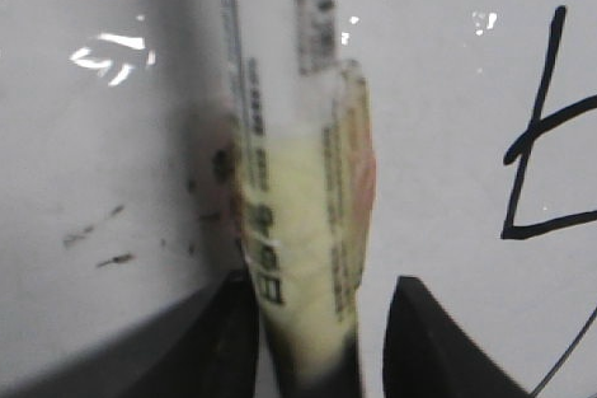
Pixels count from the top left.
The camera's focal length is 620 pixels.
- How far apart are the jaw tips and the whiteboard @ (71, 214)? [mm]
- 48mm
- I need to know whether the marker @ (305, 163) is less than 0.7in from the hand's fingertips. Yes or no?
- No
